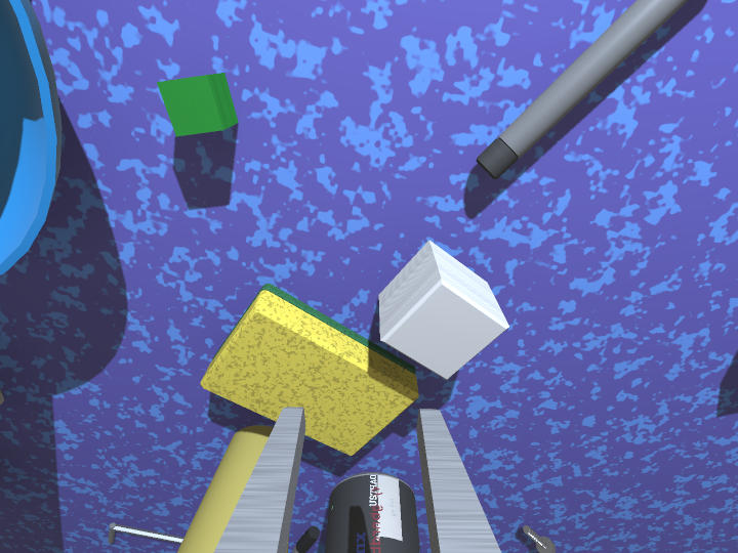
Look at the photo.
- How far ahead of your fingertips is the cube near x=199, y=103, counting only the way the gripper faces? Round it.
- That'd be 7 cm.
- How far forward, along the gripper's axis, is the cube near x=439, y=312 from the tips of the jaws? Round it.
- The cube near x=439, y=312 is 5 cm ahead.
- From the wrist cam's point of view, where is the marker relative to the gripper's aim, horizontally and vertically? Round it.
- 8 cm to the right and 9 cm up in the gripper frame.
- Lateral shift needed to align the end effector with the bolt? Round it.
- 15 cm to the right, approximately.
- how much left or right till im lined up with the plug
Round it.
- Close to 5 cm to the left.
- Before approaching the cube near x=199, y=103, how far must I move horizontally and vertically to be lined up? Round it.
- About 6 cm to the left and 8 cm up.
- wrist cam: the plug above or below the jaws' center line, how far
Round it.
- It's 25 cm down.
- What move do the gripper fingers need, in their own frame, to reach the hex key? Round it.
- 19 cm to the left, 25 cm down and 8 cm forward from the fingertips.
